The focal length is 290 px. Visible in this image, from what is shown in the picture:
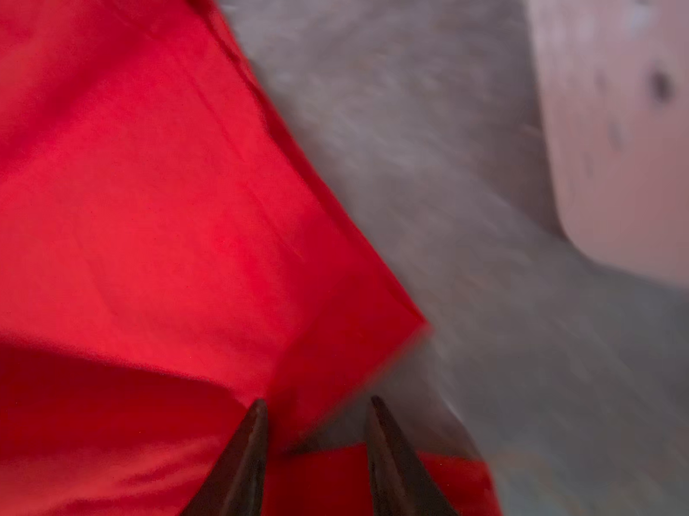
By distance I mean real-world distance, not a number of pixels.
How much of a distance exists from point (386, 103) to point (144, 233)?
111 mm

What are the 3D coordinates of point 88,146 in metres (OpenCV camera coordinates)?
(-0.116, -0.047, 0.117)

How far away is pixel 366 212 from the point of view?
11.1 cm

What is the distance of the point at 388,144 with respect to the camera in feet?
0.37

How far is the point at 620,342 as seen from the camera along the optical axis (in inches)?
3.80

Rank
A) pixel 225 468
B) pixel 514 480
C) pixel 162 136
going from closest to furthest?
pixel 225 468 → pixel 514 480 → pixel 162 136

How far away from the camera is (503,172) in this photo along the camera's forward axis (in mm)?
107

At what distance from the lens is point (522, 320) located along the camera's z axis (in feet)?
0.33

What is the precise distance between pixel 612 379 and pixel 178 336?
0.14 metres

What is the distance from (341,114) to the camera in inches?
4.59

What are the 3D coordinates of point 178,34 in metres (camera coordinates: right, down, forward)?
(-0.076, -0.095, 0.122)

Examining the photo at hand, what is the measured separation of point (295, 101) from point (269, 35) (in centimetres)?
3.4

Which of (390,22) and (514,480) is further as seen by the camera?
(390,22)

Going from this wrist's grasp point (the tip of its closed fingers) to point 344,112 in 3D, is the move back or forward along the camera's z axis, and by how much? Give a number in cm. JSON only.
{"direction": "forward", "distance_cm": 2.2}

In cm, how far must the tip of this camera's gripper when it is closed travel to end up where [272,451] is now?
2.2

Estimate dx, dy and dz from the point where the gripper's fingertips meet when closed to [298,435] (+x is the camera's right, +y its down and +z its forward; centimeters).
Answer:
(-0.4, 1.0, 0.7)

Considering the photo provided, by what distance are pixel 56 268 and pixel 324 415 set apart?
0.13 meters

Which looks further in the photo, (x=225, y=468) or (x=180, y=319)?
(x=180, y=319)

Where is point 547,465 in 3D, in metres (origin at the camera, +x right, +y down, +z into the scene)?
(0.059, 0.057, 0.095)

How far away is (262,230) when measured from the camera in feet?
0.37

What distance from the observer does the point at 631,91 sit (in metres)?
0.10

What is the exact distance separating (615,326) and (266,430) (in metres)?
0.11

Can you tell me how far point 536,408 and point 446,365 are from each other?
27mm

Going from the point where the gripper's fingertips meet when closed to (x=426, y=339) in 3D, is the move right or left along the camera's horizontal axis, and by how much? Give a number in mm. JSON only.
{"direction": "right", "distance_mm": 39}

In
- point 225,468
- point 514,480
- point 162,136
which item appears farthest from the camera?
point 162,136

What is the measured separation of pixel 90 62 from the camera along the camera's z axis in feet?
0.38

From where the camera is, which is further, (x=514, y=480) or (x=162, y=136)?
(x=162, y=136)
